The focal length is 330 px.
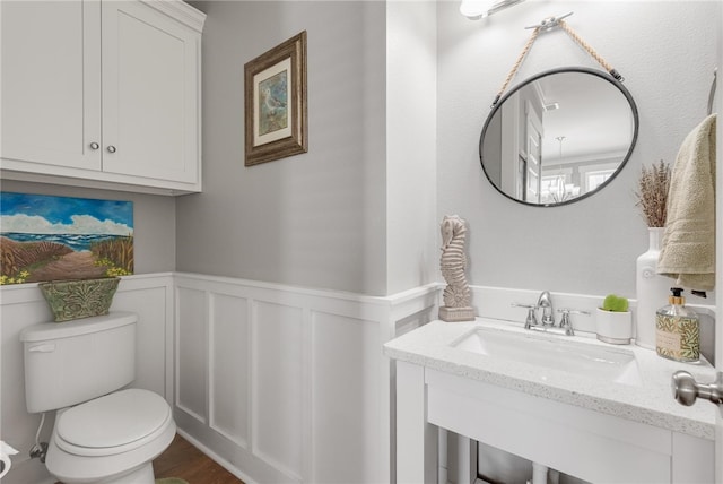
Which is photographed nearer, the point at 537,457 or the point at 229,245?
the point at 537,457

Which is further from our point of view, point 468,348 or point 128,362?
point 128,362

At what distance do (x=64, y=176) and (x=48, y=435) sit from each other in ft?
4.04

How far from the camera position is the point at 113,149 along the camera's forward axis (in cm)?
148

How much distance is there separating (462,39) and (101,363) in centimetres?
212

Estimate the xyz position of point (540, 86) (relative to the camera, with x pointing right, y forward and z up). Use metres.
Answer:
(0.64, 1.18, 0.56)

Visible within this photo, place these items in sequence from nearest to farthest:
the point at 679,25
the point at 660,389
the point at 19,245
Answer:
1. the point at 660,389
2. the point at 679,25
3. the point at 19,245

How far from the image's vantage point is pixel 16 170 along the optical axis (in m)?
1.23

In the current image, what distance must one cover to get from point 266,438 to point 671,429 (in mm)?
1436

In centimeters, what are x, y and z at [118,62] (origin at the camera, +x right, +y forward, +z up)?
(-110, 149, 81)

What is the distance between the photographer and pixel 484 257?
130 cm

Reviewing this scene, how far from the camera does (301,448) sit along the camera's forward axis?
1.36 m

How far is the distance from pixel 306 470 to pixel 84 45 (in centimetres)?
199

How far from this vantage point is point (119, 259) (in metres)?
1.81

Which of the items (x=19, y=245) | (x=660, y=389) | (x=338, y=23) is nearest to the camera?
(x=660, y=389)

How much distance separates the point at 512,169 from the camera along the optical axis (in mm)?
1234

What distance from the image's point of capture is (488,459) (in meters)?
1.29

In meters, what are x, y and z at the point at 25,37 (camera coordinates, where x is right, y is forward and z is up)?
(-1.26, 1.23, 0.76)

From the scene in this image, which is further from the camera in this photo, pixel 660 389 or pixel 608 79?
pixel 608 79

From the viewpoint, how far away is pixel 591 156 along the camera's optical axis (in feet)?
3.59

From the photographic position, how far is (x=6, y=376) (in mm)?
1459

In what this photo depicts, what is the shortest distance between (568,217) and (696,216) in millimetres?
368

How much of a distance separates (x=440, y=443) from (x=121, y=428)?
1.23 metres
